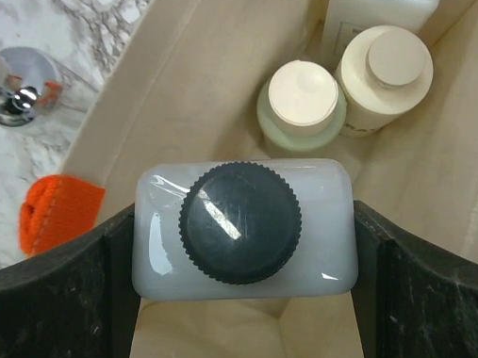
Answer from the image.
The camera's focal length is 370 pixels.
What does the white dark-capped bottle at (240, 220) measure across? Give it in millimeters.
42
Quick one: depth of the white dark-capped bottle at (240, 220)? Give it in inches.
4.1
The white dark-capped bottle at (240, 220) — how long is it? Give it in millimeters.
71
